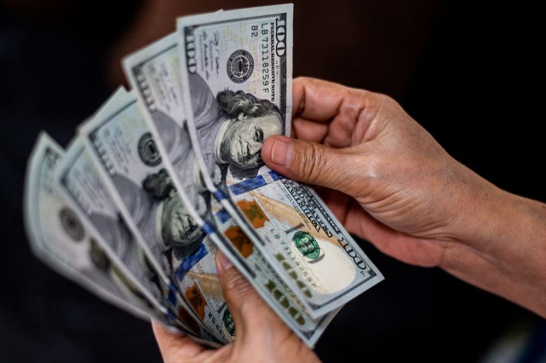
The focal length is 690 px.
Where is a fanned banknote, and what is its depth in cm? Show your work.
Pixel: (183, 165)
Endpoints: (137, 53), (306, 342)
Apparent span = √((306 - 137)² + (342 - 53)²) = 335 px
Physical span ≈ 15.0 cm
Depth = focal length × physical span / apparent span = 690 × 15.0 / 335 = 30.9 cm
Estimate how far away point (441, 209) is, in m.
0.34
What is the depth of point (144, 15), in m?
0.44
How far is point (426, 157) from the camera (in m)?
0.34
